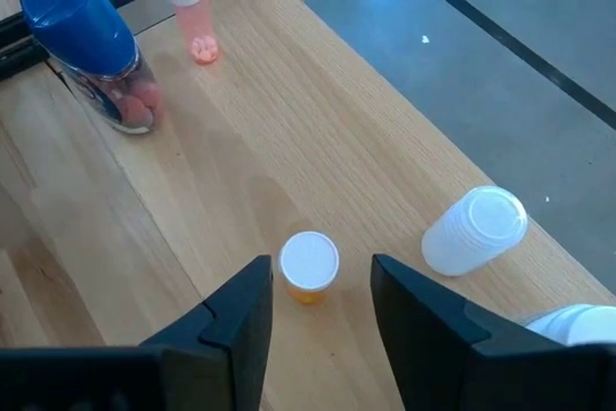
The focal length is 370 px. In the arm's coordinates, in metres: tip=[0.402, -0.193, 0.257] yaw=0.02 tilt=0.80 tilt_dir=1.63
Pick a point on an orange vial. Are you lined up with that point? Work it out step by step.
Orange vial: at (309, 267)
Going straight down, the gripper lands at: (318, 324)
Offset right in the image ≈ -0.005 m
Offset up in the image ≈ 0.016 m
Image right, in the arm's axes = (cos(yaw), sin(yaw)) = (cos(0.02), sin(0.02)) = (1.000, 0.020)
Image up, in the arm's axes = (-sin(yaw), cos(yaw)) = (-0.020, 1.000)
Move = offset right × image right + offset up × image up = -0.005 × (1.000, 0.020) + 0.016 × (-0.020, 1.000) = (-0.005, 0.016) m
New position = tip + move = (0.402, -0.193) + (-0.005, 0.016) = (0.397, -0.177) m
Length of the move = √((-0.005)² + 0.016²) = 0.017 m
Lined up (within 0.02 m)? 0.017 < 0.02, so yes
